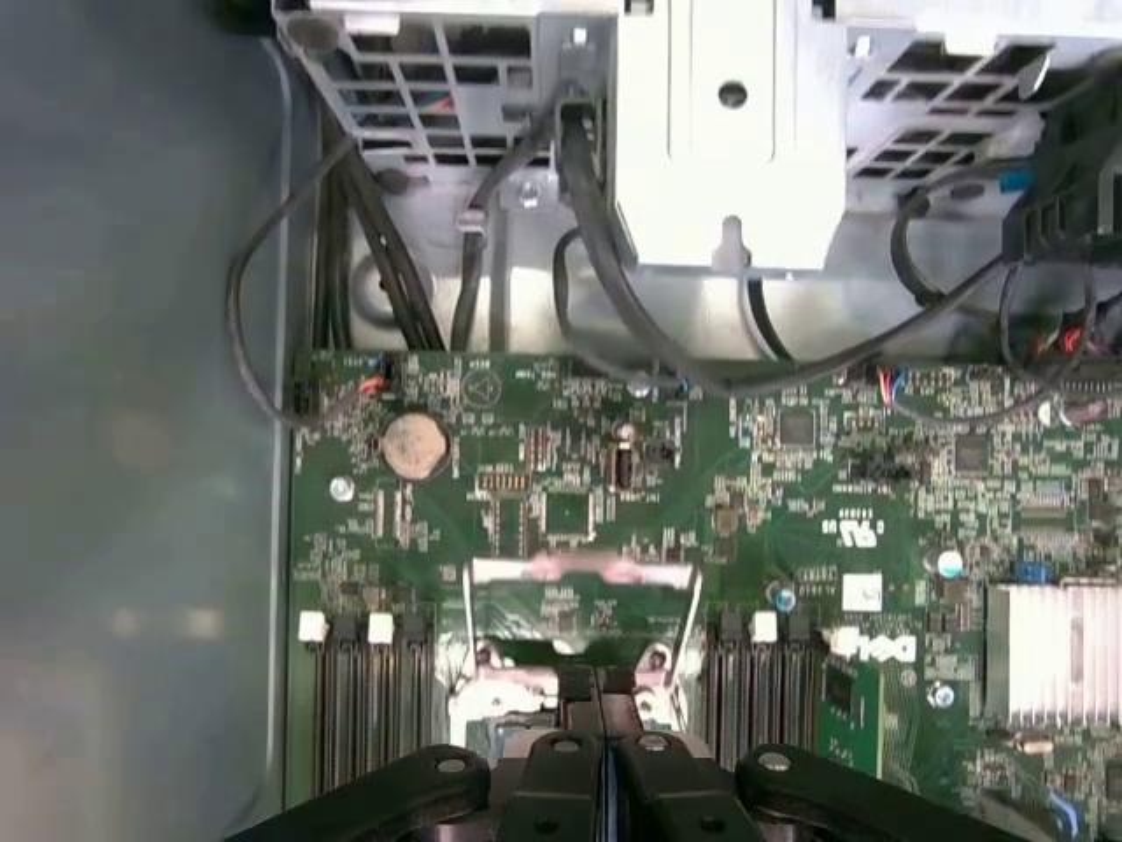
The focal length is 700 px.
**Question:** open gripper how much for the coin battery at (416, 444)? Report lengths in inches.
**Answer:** 0.9 inches or so.

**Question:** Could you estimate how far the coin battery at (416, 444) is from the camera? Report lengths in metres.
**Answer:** The camera is 0.217 metres from the coin battery at (416, 444).

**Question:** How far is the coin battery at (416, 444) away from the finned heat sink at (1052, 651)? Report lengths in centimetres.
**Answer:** Looks like 20.9 centimetres.

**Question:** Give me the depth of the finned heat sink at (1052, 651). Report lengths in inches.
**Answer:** 8.5 inches or so.

